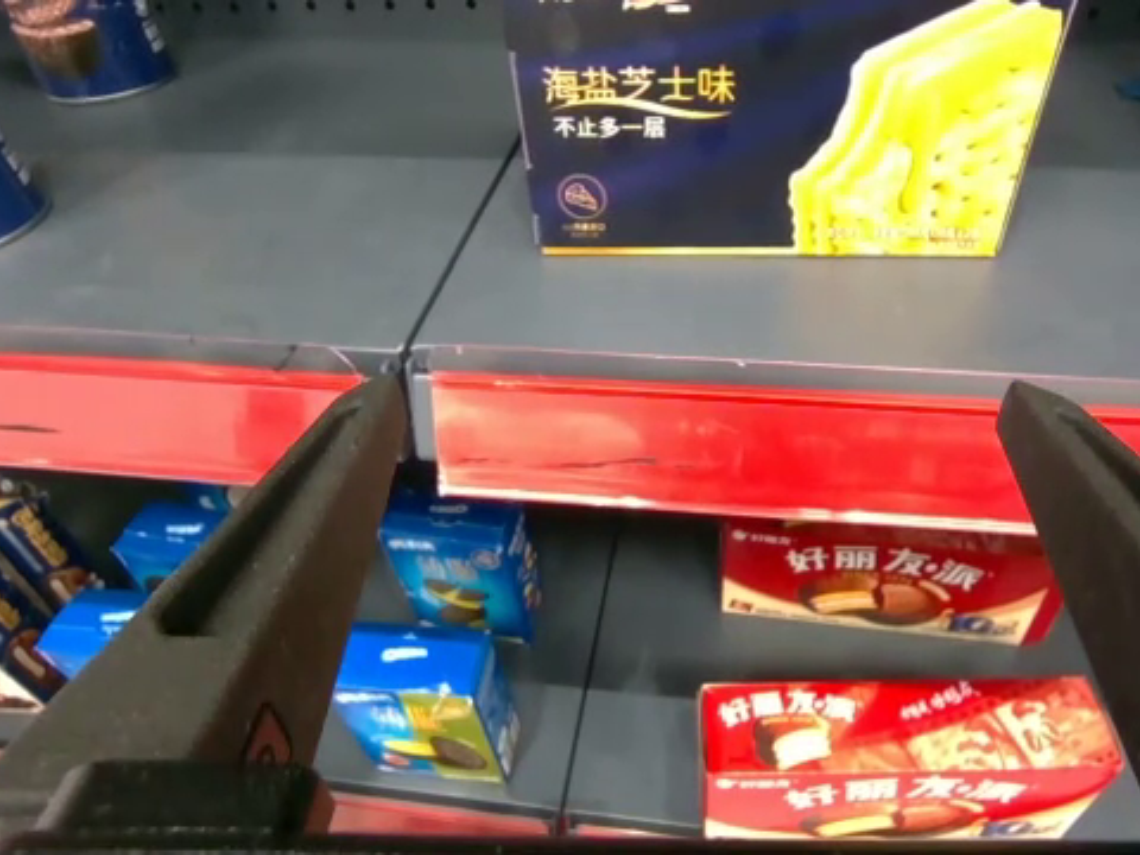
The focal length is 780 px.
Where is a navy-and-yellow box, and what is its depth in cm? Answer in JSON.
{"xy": [754, 127], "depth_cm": 27.7}
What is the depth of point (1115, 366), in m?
0.258
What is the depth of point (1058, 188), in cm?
34.6
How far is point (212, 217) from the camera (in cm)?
32.2
